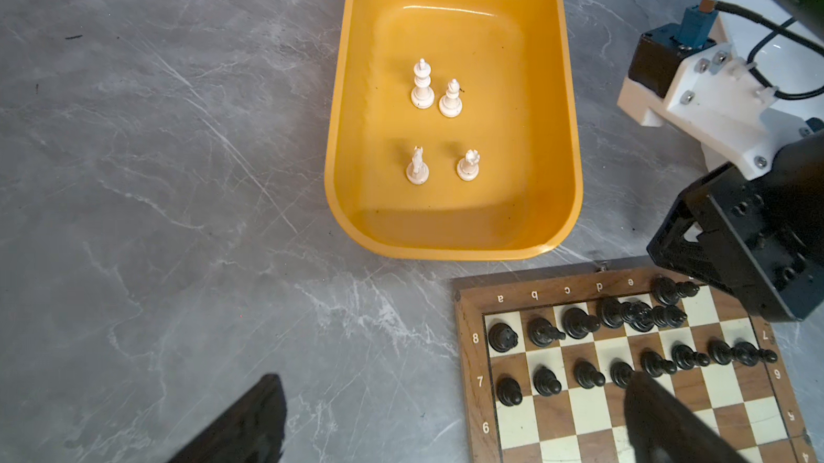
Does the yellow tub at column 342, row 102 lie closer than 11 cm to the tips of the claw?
No
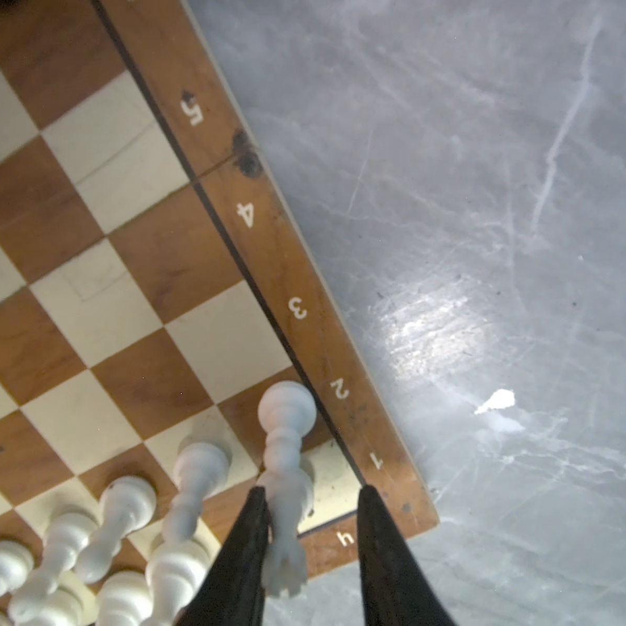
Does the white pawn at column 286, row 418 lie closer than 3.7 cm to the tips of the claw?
Yes
